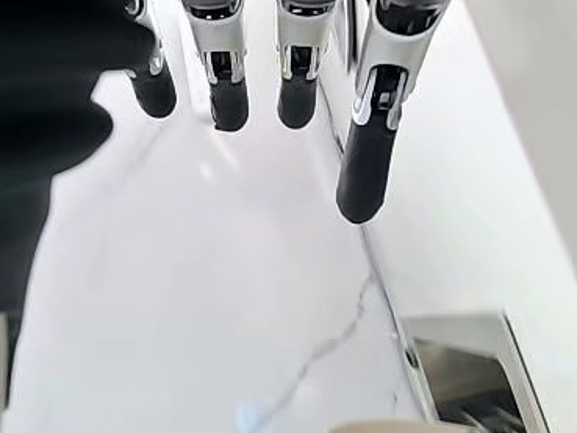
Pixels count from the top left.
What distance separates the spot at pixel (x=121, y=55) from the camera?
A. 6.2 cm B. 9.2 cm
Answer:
A. 6.2 cm
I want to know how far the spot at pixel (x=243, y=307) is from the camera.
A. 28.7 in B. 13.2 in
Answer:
A. 28.7 in
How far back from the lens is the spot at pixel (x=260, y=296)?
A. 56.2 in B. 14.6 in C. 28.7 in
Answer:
C. 28.7 in
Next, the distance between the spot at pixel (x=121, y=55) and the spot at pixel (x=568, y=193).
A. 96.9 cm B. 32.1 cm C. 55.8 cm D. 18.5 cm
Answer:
D. 18.5 cm
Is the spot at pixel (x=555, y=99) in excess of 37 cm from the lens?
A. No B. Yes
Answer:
A. No
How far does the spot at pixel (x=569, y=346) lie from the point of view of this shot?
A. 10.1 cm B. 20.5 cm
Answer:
B. 20.5 cm
